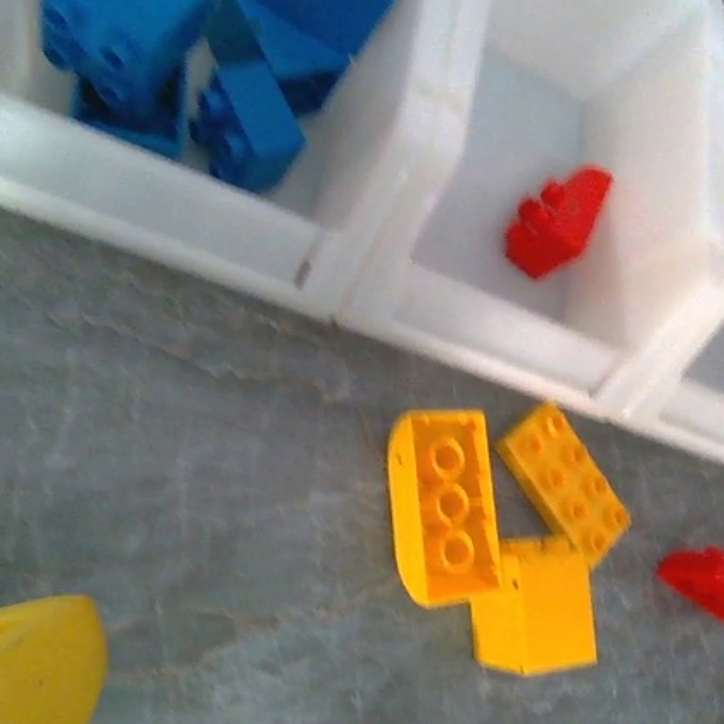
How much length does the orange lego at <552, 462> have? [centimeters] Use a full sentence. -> The object referred to as the orange lego at <552, 462> is roughly 6.2 centimeters long.
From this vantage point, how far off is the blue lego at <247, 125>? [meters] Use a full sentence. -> The blue lego at <247, 125> has a depth from the camera of 0.215 meters.
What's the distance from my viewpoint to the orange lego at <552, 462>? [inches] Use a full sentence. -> In camera coordinates, the orange lego at <552, 462> has a depth of 10.9 inches.
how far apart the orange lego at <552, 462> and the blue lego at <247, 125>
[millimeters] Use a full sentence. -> The orange lego at <552, 462> and the blue lego at <247, 125> sit about 169 millimeters from each other.
